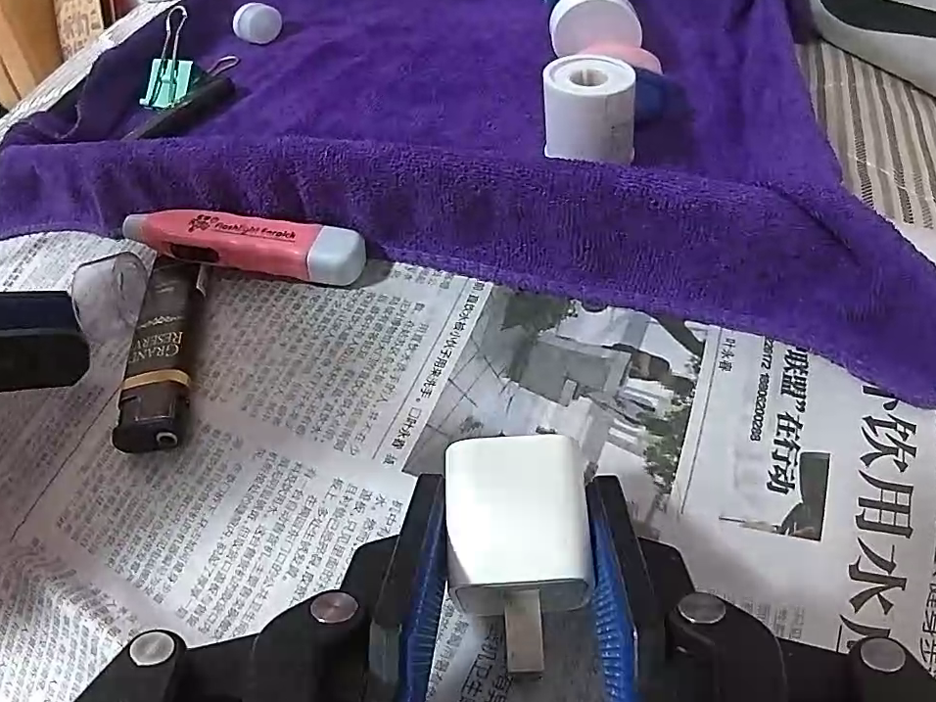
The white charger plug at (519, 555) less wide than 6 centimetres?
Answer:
yes
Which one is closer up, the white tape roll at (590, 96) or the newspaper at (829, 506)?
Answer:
the newspaper
